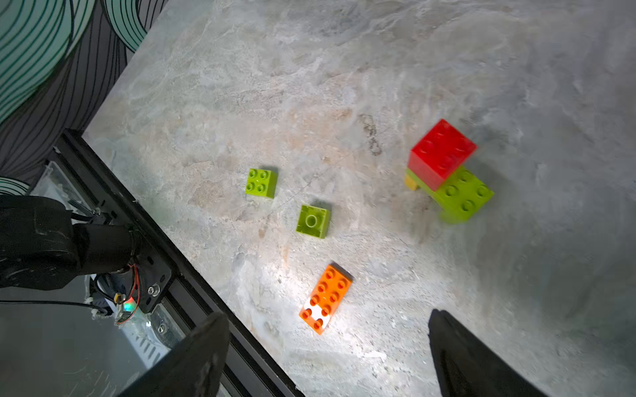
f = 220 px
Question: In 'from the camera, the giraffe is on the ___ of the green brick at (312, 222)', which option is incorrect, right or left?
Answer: Left.

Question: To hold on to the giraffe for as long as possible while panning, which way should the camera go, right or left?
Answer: Right.

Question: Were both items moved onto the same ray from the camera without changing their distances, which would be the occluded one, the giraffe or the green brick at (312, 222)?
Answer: The green brick.

